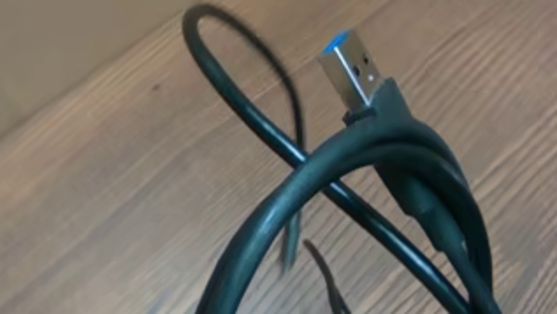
Query: Can you estimate how far point (512, 62) is from point (174, 35) (cm)? Just the number.
Result: 35.6
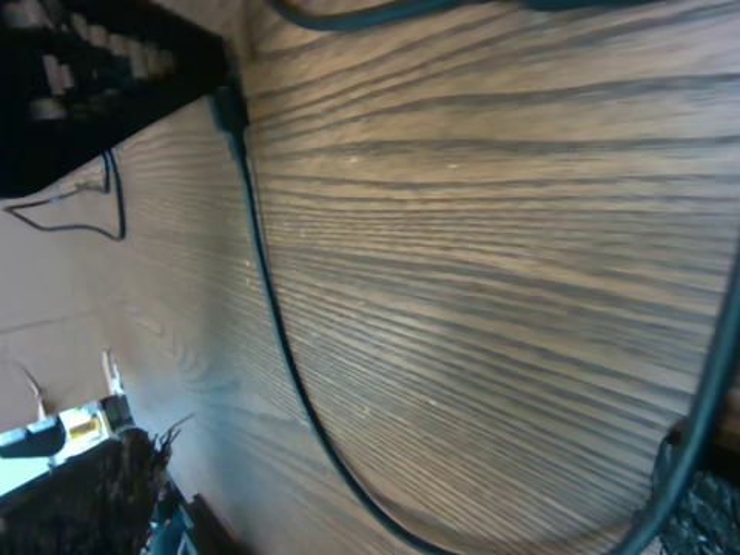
Query: Can you estimate how far point (677, 355) is from point (372, 532) (cm)? Just the number.
Result: 16.5
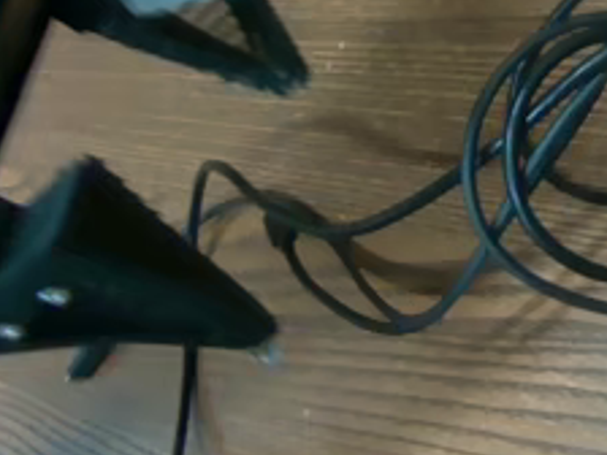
Query: Can you estimate how far point (275, 310) is from point (228, 93) (cm)? Just the number.
Result: 11.8
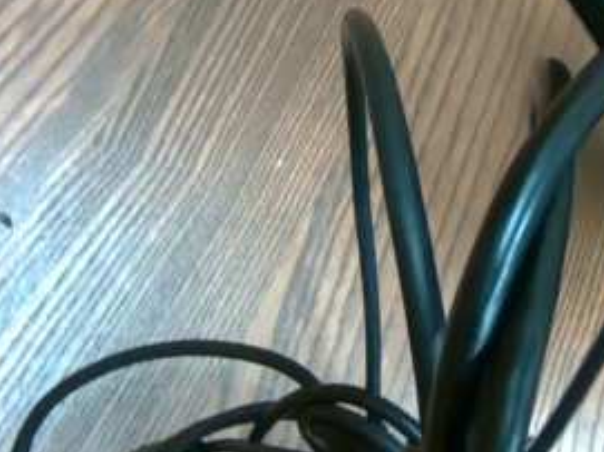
Query: Can you estimate how far point (306, 230) is from point (72, 339) (cm)? Just the number.
Result: 10.1
